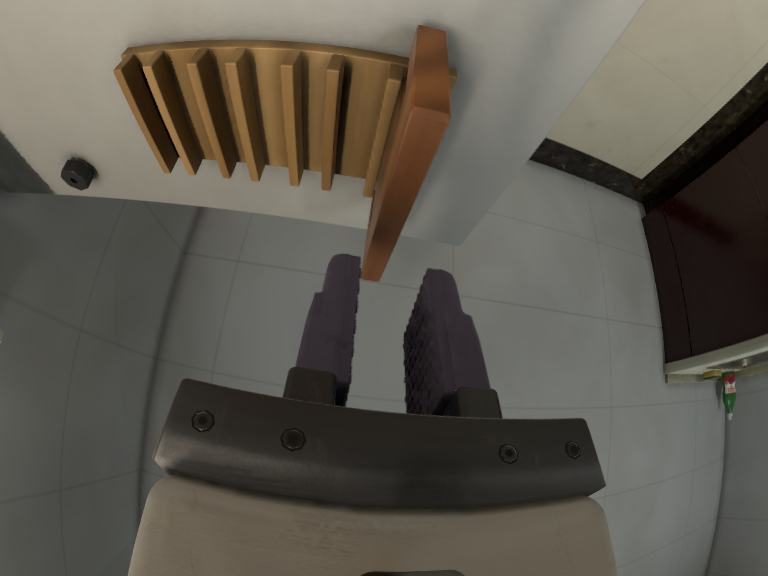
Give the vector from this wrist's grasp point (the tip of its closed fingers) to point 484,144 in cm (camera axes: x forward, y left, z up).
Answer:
(4.9, -5.8, 8.7)

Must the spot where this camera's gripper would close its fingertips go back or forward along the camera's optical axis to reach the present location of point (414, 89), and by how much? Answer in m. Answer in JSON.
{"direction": "back", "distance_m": 0.040}

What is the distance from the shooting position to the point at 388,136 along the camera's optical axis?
16.5 centimetres

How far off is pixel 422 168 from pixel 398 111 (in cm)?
3.7

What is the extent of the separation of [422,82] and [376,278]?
130 millimetres

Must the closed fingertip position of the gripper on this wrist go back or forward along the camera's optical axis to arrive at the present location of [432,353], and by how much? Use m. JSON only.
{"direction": "back", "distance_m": 0.036}

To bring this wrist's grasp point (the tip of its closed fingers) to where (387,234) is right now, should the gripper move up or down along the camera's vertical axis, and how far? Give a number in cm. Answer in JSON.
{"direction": "up", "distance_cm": 2.9}

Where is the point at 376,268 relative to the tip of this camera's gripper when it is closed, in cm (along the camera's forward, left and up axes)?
(6.2, 0.4, 1.6)

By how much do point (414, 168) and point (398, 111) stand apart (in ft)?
0.119

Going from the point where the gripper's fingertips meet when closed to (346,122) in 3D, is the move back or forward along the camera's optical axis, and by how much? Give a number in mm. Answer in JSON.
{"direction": "forward", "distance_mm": 35}

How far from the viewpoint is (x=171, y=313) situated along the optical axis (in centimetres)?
79.7

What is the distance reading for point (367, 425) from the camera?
63 millimetres

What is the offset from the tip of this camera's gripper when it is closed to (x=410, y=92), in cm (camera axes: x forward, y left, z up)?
(-3.7, -0.8, 6.5)

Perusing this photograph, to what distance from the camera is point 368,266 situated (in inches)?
7.57

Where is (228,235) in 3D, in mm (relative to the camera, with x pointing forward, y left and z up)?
(897, 439, 148)

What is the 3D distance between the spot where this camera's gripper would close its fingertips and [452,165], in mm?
115

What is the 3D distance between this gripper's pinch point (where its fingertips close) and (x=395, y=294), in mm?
790

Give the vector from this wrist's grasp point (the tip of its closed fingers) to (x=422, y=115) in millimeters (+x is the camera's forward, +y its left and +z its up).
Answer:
(-42, -11, 54)

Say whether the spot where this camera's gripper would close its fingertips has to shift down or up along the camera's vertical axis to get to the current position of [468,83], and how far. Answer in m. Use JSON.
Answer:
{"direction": "up", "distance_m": 0.103}

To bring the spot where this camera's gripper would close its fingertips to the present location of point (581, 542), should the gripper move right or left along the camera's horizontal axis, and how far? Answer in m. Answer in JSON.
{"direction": "right", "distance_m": 0.039}
